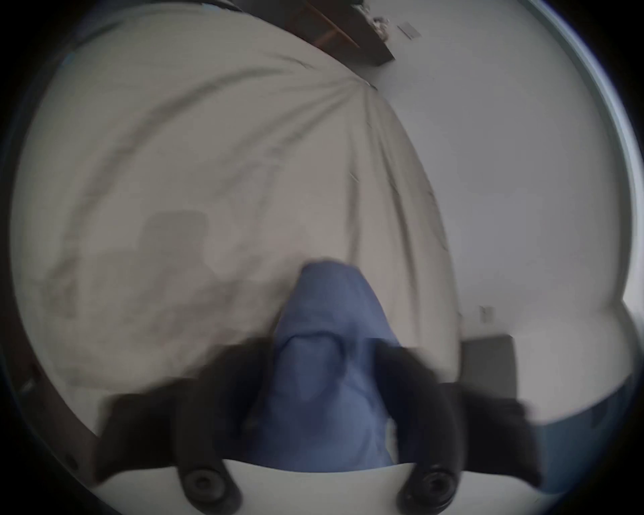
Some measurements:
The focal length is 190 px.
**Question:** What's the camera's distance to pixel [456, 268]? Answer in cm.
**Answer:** 118.6 centimetres

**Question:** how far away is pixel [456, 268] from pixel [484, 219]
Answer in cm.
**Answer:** 41.3 centimetres

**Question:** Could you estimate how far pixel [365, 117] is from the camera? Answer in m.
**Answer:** 0.467 metres

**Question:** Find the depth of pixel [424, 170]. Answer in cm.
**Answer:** 104.0 centimetres

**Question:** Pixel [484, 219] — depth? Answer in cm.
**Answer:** 94.2 centimetres

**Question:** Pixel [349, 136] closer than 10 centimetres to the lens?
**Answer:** Nope

